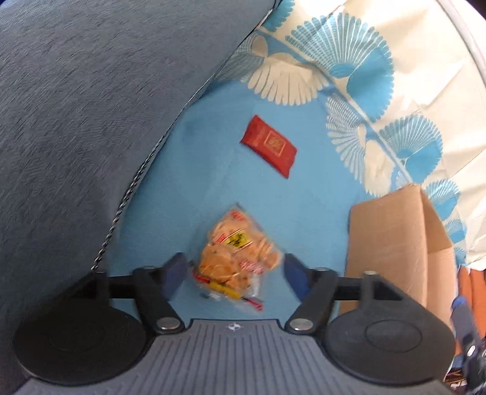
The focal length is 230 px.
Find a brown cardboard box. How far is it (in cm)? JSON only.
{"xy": [392, 240], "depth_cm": 24.8}
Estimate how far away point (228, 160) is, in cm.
25.8
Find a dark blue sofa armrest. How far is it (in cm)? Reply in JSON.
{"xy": [76, 121], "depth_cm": 6.1}
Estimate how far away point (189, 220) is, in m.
0.214
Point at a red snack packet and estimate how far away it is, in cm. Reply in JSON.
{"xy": [269, 145], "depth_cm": 28.6}
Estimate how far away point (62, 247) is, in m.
0.074
